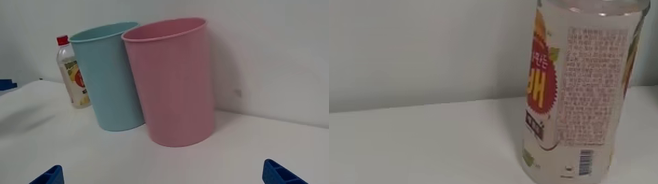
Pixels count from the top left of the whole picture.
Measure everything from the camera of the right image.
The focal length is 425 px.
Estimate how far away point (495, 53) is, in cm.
37.0
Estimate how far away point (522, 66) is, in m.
0.38
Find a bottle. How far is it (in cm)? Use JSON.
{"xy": [582, 34], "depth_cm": 23.4}
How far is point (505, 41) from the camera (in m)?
0.37
